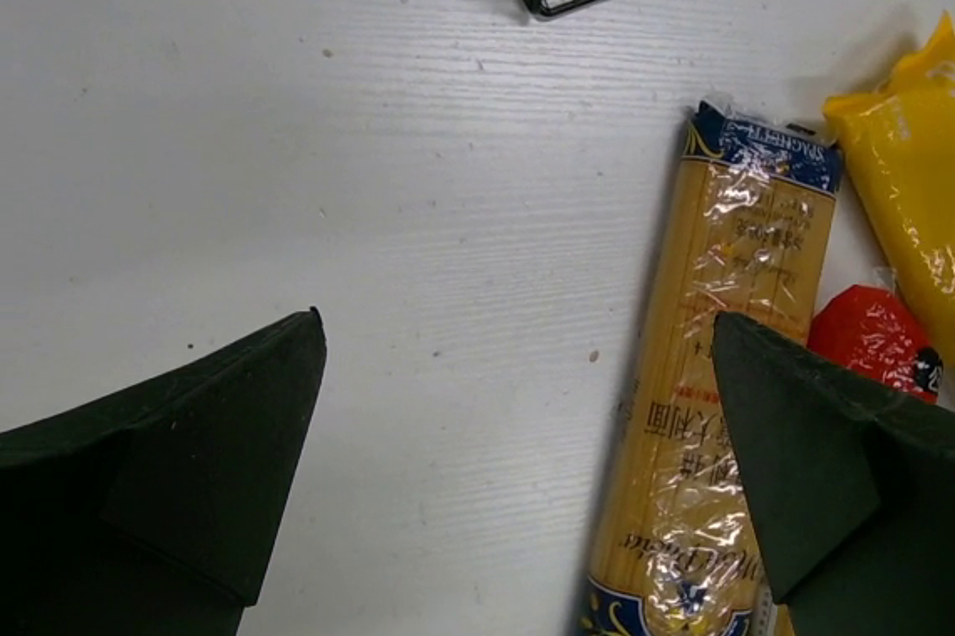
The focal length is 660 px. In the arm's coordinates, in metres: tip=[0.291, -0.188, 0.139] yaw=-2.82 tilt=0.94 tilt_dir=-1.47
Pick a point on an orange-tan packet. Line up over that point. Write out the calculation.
Orange-tan packet: pixel (684, 375)
Where the gripper would land: (436, 299)
Error right in the image ~ 0.106 m
Error up in the image ~ -0.034 m
Image right, in the arm's axes = (cos(yaw), sin(yaw)) = (cos(-2.82), sin(-2.82)) = (-0.949, -0.316)
Image up, in the arm's axes = (-sin(yaw), cos(yaw)) = (0.316, -0.949)
Move = error right * image right + error up * image up = 0.106 * (-0.949, -0.316) + (-0.034) * (0.316, -0.949) = (-0.111, -0.001) m
Target = tip + move = (0.291, -0.188) + (-0.111, -0.001) = (0.180, -0.189) m
Distance to move = sqrt((-0.111)**2 + (-0.001)**2) = 0.111 m
Lined up before moving (within 0.02 m)? 0.111 >= 0.02, so no
